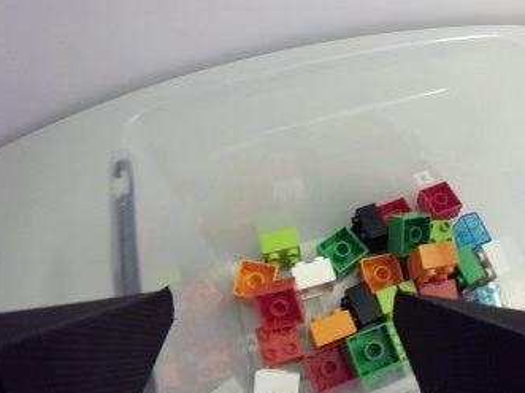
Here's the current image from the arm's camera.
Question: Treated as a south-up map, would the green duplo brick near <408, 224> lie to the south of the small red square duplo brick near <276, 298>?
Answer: yes

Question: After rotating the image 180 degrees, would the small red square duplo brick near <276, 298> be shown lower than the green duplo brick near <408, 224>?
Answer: no

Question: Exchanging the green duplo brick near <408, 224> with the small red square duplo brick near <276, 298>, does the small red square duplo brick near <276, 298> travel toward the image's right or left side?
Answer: right

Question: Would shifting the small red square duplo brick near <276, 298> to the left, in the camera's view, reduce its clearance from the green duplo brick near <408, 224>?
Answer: no

